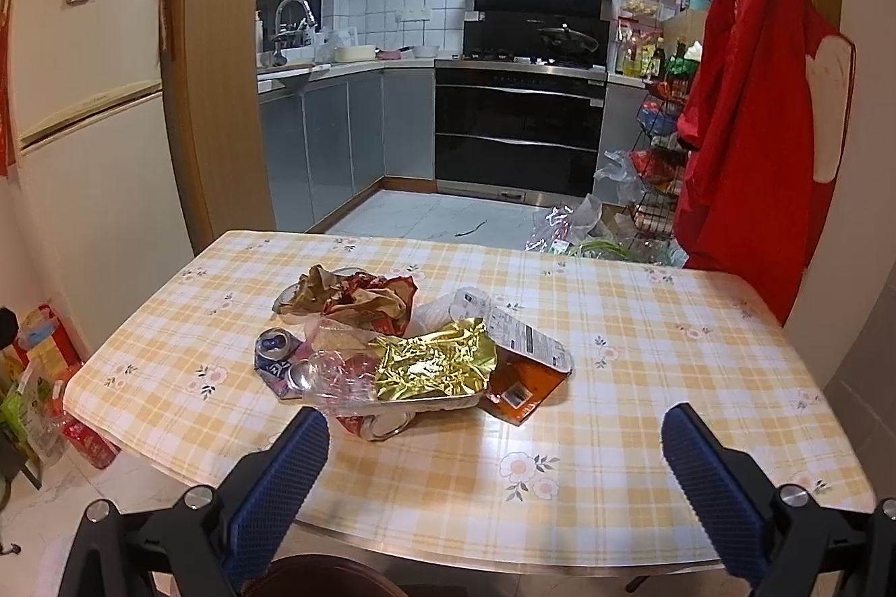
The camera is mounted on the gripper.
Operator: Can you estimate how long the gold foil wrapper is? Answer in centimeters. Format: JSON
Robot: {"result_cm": 12.4}
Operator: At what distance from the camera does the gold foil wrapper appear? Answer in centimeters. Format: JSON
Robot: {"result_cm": 42.4}
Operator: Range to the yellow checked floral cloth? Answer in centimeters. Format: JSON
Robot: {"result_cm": 39.1}
